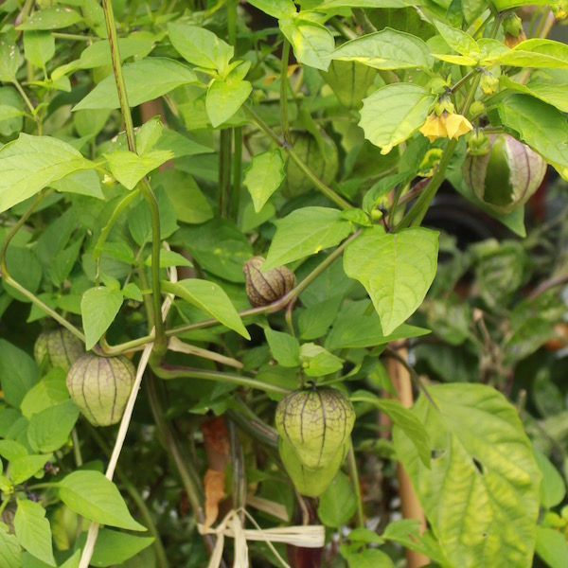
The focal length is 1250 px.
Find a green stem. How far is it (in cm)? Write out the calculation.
Location: (176, 453)
Opposite edges: (148, 374), (212, 548)
Apparent size = √((212 - 148)² + (548 - 374)²) = 185 px
True size ≈ 11.3 cm
Depth = focal length · true size / apparent size = 1250 · 11.3 / 185 = 76.4 cm
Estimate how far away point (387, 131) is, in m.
0.544
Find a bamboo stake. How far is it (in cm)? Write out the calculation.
Location: (402, 476)
Opposite edges: (399, 351), (416, 567)
Apparent size = √((416 - 399)² + (567 - 351)²) = 217 px
True size ≈ 14.8 cm
Depth = focal length · true size / apparent size = 1250 · 14.8 / 217 = 85.3 cm
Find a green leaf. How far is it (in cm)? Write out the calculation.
Location: (139, 83)
Opposite edges: (73, 108), (190, 69)
Apparent size = √((190 - 73)² + (108 - 69)²) = 123 px
True size ≈ 6.1 cm
Depth = focal length · true size / apparent size = 1250 · 6.1 / 123 = 62.0 cm
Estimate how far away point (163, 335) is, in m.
0.663
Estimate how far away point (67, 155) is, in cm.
57.4
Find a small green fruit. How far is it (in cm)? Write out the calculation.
Location: (505, 173)
Opposite edges: (466, 182), (545, 165)
Apparent size = √((545 - 466)² + (182 - 165)²) = 81 px
True size ≈ 4.5 cm
Depth = focal length · true size / apparent size = 1250 · 4.5 / 81 = 69.4 cm
